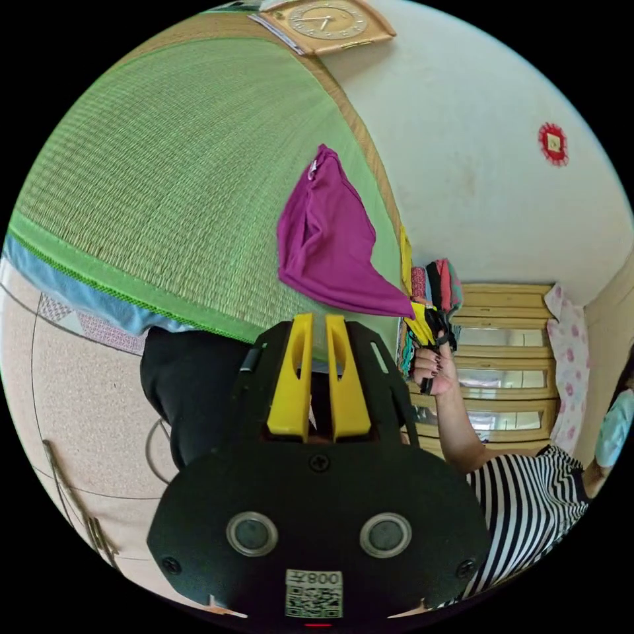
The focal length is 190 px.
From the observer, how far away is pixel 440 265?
1.330m

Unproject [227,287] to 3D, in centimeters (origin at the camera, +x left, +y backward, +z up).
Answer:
(8.7, -16.0, 3.4)

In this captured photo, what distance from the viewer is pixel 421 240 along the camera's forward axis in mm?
1252

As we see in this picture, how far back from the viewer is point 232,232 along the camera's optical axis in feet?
0.536

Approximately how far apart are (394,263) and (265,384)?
949 millimetres

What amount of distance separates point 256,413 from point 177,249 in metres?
0.143

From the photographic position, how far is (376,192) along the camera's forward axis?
0.644 metres

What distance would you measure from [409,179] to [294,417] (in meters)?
1.262

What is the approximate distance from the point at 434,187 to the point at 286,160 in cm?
107.3

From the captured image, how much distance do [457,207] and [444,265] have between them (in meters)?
0.546

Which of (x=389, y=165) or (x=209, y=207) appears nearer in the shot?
(x=209, y=207)

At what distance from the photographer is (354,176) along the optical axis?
452 mm

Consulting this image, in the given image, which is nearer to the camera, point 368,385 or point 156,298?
point 368,385

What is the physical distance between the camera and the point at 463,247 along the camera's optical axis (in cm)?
116.8

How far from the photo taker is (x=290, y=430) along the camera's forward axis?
6.1 centimetres

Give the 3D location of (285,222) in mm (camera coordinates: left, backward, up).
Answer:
(44, -215, 129)

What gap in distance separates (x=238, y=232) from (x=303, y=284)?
10.0 centimetres

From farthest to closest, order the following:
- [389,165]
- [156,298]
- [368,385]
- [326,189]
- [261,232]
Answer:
[389,165] → [326,189] → [261,232] → [156,298] → [368,385]

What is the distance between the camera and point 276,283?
0.705 ft

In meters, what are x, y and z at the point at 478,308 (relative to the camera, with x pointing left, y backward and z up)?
(-1.549, -1.413, 0.149)

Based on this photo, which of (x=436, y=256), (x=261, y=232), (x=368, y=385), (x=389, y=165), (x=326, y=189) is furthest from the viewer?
(x=436, y=256)

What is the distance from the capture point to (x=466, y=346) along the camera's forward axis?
4.689 feet

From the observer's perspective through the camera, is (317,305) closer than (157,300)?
No
